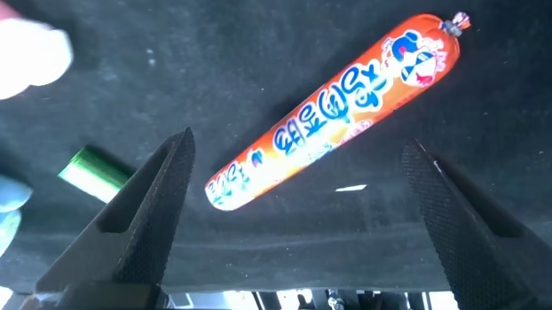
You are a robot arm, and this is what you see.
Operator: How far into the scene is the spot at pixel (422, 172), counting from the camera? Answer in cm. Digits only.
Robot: 11.1
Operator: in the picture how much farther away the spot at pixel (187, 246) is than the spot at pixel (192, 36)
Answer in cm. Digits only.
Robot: 16.8
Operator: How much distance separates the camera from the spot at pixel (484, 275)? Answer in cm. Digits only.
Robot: 7.6
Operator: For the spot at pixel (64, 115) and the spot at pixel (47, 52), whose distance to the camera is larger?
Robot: spot at pixel (64, 115)
